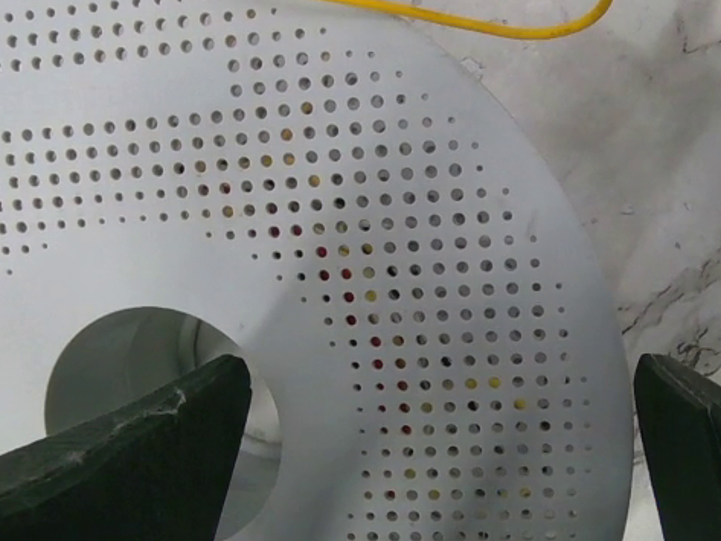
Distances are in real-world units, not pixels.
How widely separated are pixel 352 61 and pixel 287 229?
34 millimetres

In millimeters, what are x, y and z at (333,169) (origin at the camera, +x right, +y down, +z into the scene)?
(-5, -19, 130)

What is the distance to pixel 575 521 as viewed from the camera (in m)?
0.125

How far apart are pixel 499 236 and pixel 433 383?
0.032 metres

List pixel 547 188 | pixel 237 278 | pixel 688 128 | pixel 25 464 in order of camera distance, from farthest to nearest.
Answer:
pixel 688 128 > pixel 237 278 > pixel 547 188 > pixel 25 464

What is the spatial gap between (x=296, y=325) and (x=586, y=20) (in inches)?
4.49

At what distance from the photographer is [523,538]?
12.8cm

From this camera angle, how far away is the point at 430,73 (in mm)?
122

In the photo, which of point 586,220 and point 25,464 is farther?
point 586,220

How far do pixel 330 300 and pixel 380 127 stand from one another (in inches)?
1.39

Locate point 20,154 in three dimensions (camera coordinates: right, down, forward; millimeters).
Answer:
(-68, -24, 149)

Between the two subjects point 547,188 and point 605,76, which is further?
point 605,76

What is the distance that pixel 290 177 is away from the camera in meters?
0.133

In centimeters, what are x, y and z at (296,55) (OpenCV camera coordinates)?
(-1.1, -4.0, 12.9)

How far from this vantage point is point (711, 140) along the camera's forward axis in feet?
0.548

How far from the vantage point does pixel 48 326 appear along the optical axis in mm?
154

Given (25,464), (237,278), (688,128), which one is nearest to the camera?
(25,464)

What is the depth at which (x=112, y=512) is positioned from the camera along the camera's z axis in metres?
0.097

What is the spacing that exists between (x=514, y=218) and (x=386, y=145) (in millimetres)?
28

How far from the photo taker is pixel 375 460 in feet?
0.444

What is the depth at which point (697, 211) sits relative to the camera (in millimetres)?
170

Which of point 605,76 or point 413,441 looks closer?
point 413,441
